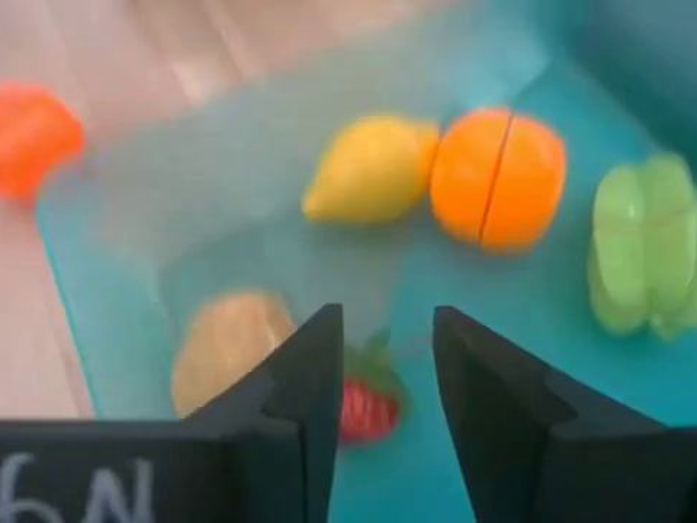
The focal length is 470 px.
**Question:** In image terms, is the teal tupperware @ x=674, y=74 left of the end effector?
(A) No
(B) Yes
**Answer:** A

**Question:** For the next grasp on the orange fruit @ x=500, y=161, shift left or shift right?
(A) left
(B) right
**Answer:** B

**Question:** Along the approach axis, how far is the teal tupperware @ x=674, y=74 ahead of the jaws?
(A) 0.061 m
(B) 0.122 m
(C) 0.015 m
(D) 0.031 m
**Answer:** B

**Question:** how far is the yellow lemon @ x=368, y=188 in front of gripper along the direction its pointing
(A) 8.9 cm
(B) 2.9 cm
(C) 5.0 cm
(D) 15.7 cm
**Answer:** A

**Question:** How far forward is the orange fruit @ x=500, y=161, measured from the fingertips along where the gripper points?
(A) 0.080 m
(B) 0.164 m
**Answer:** A

